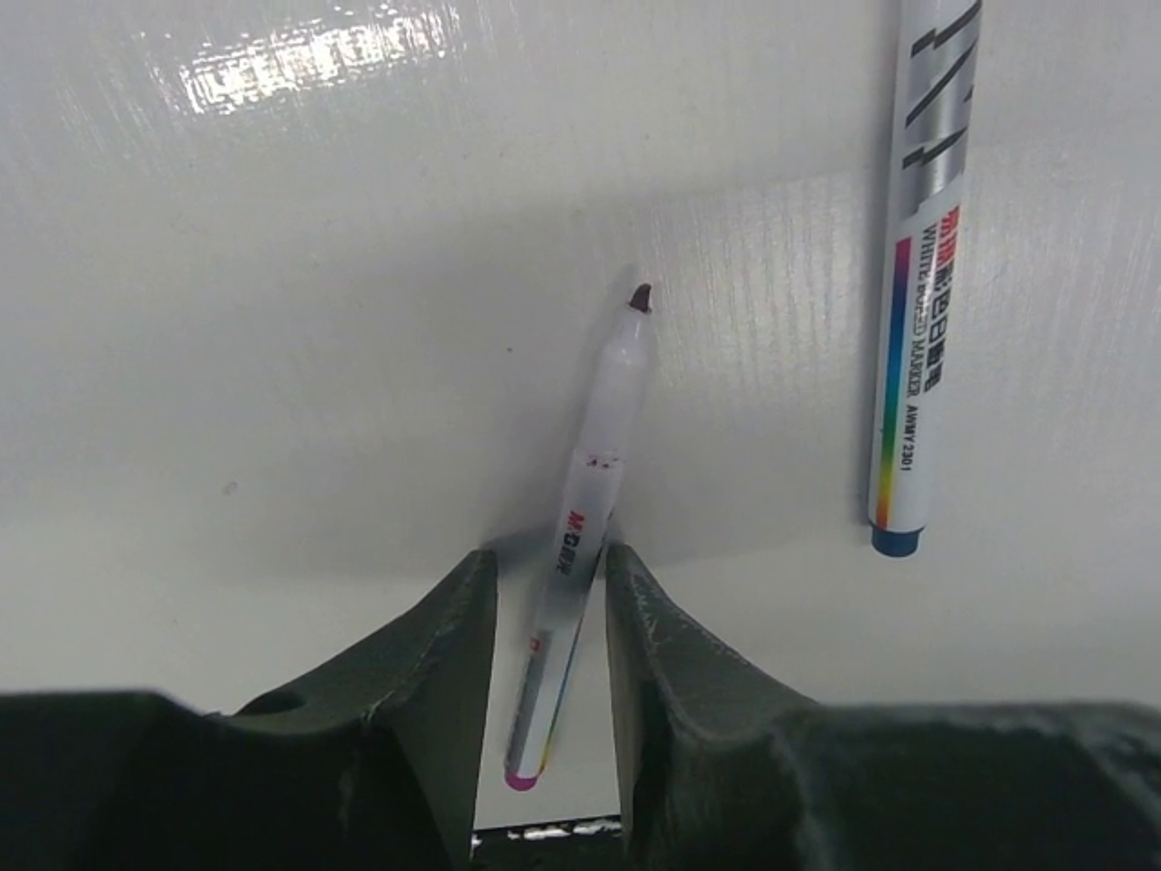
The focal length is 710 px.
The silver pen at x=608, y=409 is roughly 0.010 meters across.
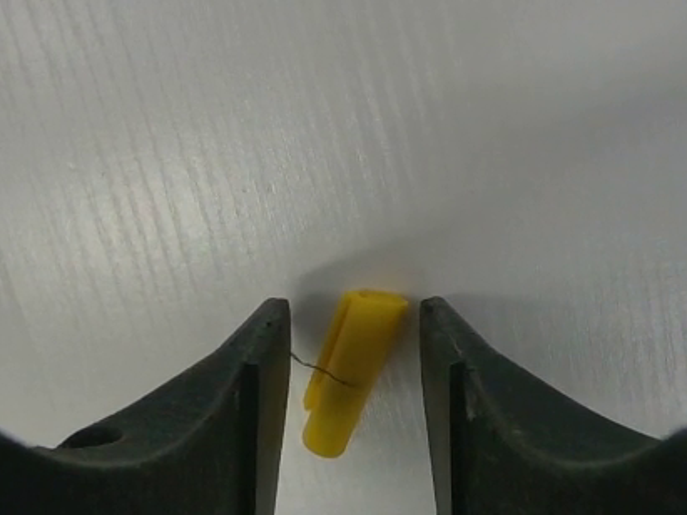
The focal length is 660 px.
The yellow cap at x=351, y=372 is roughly 0.014 meters across.
